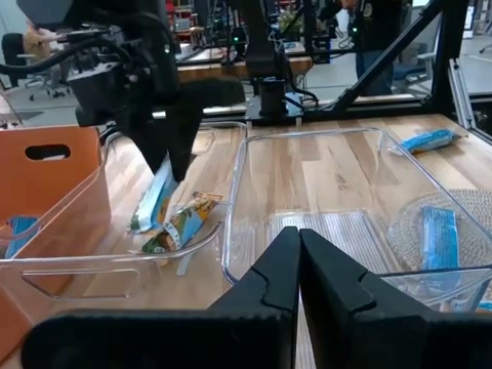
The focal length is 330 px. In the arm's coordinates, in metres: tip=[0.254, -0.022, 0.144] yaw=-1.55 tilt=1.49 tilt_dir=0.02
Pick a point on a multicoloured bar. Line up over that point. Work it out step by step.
Multicoloured bar: pixel (185, 220)
Where the gripper would land: below the picture
Gap right in the picture ≈ -0.121 m
Gap up in the picture ≈ 0.236 m
Picture right, in the arm's axes = (cos(yaw), sin(yaw)) = (cos(-1.55), sin(-1.55)) = (0.021, -1.000)
Picture up, in the arm's axes = (-sin(yaw), cos(yaw)) = (1.000, 0.021)
Move = gap right × picture right + gap up × picture up = -0.121 × (0.021, -1.000) + 0.236 × (1.000, 0.021) = (0.233, 0.126) m
Target = tip + move = (0.254, -0.022) + (0.233, 0.126) = (0.487, 0.104) m
Distance to move = √(0.233² + 0.126²) = 0.265 m
Lined up before the move (within 0.02 m)? 0.265 ≥ 0.02, so no
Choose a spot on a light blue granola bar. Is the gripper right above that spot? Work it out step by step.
Light blue granola bar: pixel (154, 198)
Where the gripper would land: below the picture
Gap right in the picture ≈ -0.139 m
Gap up in the picture ≈ 0.209 m
Picture right, in the arm's axes = (cos(yaw), sin(yaw)) = (cos(-1.55), sin(-1.55)) = (0.021, -1.000)
Picture up, in the arm's axes = (-sin(yaw), cos(yaw)) = (1.000, 0.021)
Move = gap right × picture right + gap up × picture up = -0.139 × (0.021, -1.000) + 0.209 × (1.000, 0.021) = (0.206, 0.143) m
Target = tip + move = (0.254, -0.022) + (0.206, 0.143) = (0.460, 0.121) m
Distance to move = √(0.206² + 0.143²) = 0.251 m
Lined up (within 0.02 m)? 0.251 ≥ 0.02, so no
